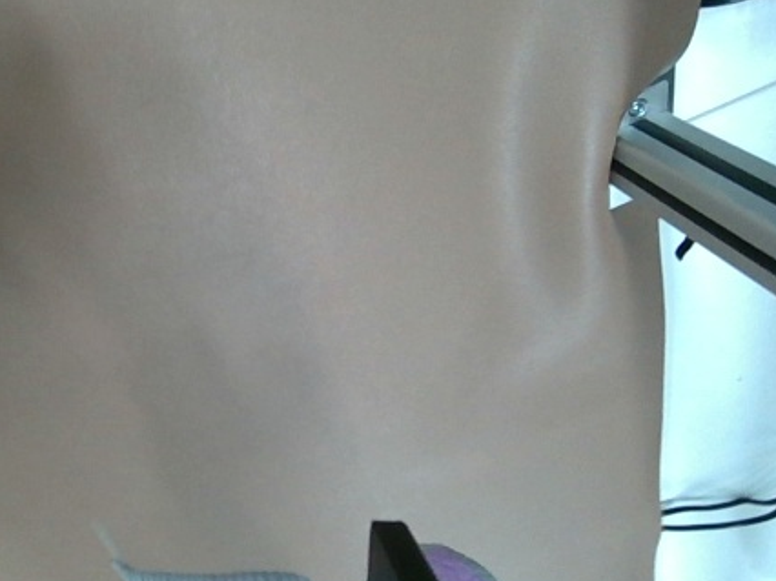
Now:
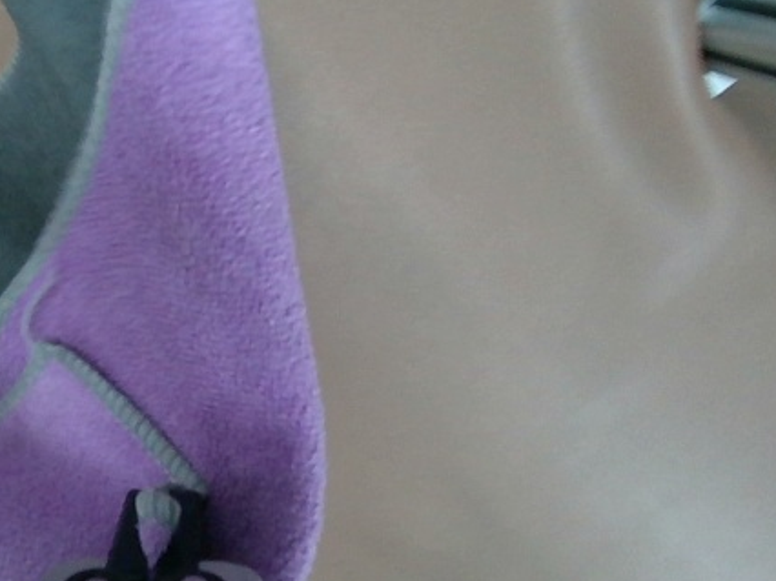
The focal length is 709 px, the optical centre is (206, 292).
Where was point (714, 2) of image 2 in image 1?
[634, 122]
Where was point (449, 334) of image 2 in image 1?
[322, 355]
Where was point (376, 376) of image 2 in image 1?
[242, 376]
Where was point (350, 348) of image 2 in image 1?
[227, 341]
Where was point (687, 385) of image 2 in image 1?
[511, 469]
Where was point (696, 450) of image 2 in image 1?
[500, 532]
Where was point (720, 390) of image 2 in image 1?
[536, 482]
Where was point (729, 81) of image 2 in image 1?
[626, 198]
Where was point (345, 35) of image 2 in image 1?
[316, 27]
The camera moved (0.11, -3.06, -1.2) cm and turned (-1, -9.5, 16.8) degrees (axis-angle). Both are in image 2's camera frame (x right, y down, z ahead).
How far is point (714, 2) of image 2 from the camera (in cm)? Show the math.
Same point in image 1: (634, 122)
Lens distortion: small
Corrected for the turn = (634, 122) rotated by (1, 9.5, -16.8) degrees = (733, -62)
Disparity in y = -62 - 2 = -64 px
Pixels from centre = -62 - 292 = -354 px
Depth = (focal length · move down - pixels from centre · move ahead) / disparity = (709 · (-3.06) - (-354) · (-1.2)) / (-64) = (-2169.54 - 424.8) / (-64) = -2594.34 / (-64) = 40.5 cm
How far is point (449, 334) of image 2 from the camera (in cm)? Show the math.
Same point in image 1: (322, 355)
Lens distortion: small
Corrected for the turn = (322, 355) rotated by (1, 9.5, -16.8) degrees = (458, 290)
Disparity in y = 290 - 334 = -44 px
Pixels from centre = 290 - 292 = -2 px
Depth = (focal length · move down - pixels from centre · move ahead) / disparity = (709 · (-3.06) - (-2) · (-1.2)) / (-44) = (-2169.54 - 2.4) / (-44) = -2171.94 / (-44) = 49.4 cm
